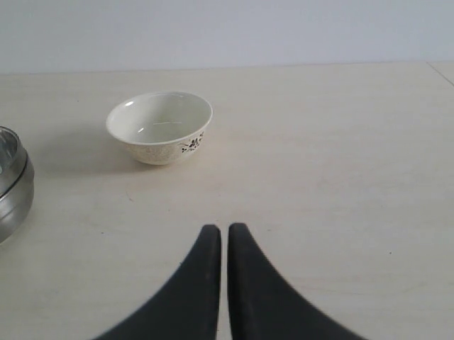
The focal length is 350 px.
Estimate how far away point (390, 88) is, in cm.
58.7
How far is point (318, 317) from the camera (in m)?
0.067
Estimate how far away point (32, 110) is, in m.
0.546
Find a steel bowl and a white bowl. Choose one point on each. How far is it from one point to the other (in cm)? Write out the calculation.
Steel bowl: at (13, 154), depth: about 32.2 cm
White bowl: at (159, 127), depth: about 47.2 cm
Difference across the image: about 11.1 cm
Depth difference = 47.2 - 32.2 = 15.0 cm
Distance = sqrt(difference across the image^2 + depth difference^2) = sqrt(11.1^2 + 15.0^2) = 18.7 cm
